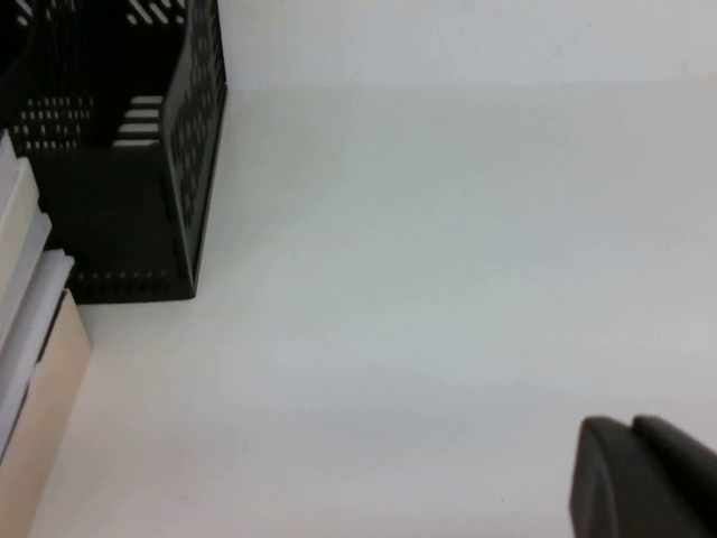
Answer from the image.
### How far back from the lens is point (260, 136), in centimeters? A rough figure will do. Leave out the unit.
51

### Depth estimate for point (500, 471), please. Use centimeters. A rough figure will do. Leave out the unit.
29

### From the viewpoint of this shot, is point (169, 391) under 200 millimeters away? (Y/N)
N.

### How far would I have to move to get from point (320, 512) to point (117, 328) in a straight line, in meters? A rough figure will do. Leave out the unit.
0.15

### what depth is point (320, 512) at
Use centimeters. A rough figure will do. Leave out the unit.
28

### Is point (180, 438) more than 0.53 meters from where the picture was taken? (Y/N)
N.

